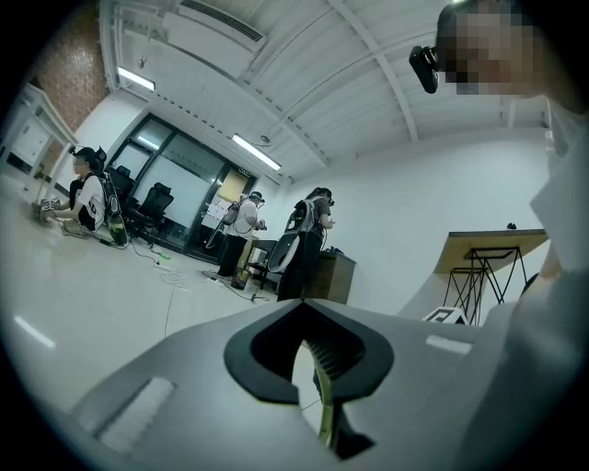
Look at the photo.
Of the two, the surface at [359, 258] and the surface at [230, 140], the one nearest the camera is the surface at [359, 258].
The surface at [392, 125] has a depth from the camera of 1.69 meters.
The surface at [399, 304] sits 1.15 meters from the camera.
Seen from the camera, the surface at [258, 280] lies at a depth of 2.95 meters.
